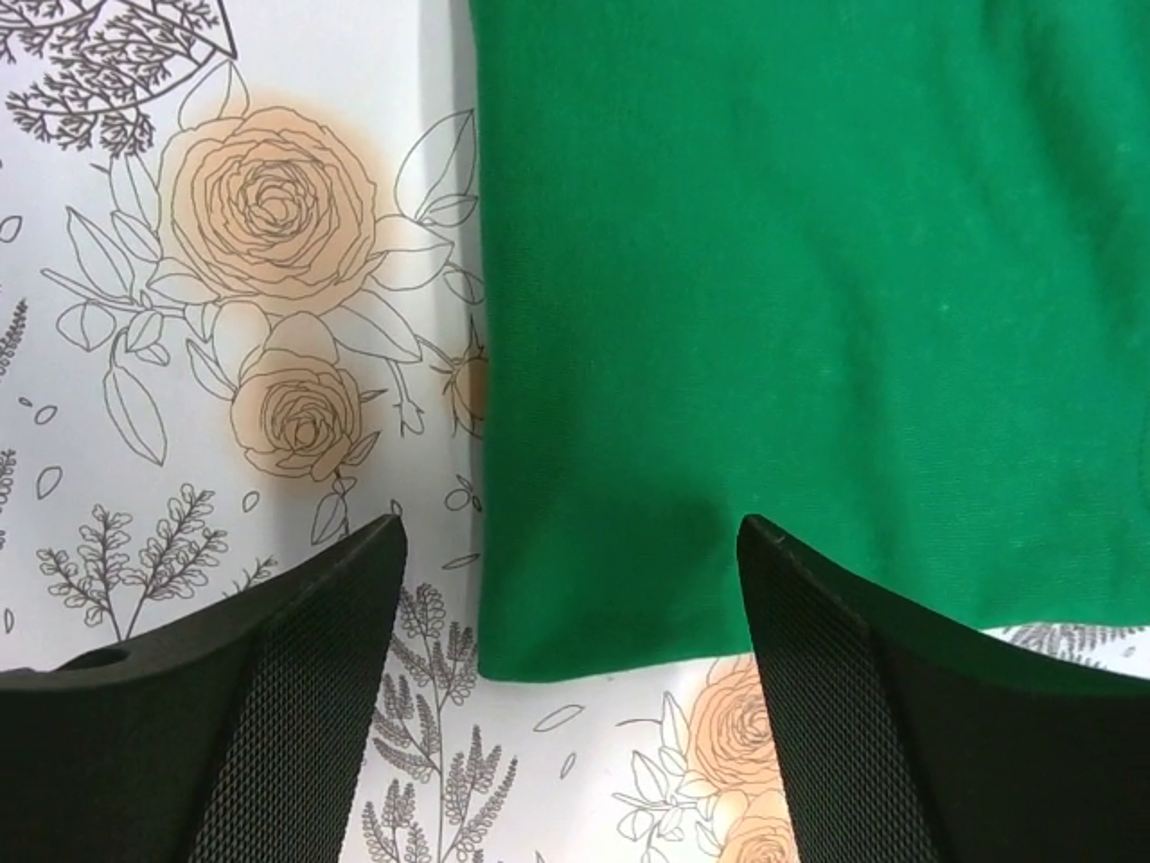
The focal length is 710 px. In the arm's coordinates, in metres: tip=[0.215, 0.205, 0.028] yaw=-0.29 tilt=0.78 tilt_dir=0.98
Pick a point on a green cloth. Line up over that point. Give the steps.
Green cloth: at (816, 250)
Spot straight below the gripper: (569, 530)
Error right in the image ≈ 0.055 m
Error up in the image ≈ 0.059 m
Image right, in the arm's axes = (cos(yaw), sin(yaw)) = (cos(-0.29), sin(-0.29)) = (0.958, -0.286)
Image up, in the arm's axes = (-sin(yaw), cos(yaw)) = (0.286, 0.958)
Move = error right × image right + error up × image up = 0.055 × (0.958, -0.286) + 0.059 × (0.286, 0.958) = (0.070, 0.041) m
Goal = tip + move = (0.215, 0.205) + (0.070, 0.041) = (0.285, 0.246) m
Distance to move = √(0.070² + 0.041²) = 0.081 m
Lined up to begin with (within 0.02 m)? 0.081 ≥ 0.02, so no
